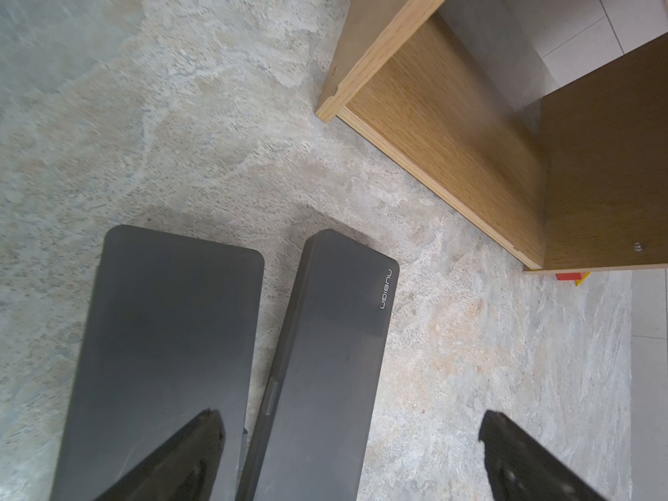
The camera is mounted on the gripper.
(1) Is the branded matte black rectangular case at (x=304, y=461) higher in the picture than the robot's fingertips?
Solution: No.
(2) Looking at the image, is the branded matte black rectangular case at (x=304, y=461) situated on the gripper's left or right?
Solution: Left.
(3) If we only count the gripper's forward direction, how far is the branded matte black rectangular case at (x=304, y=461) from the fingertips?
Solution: 1.3 inches.
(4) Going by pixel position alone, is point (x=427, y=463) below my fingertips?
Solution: Yes.
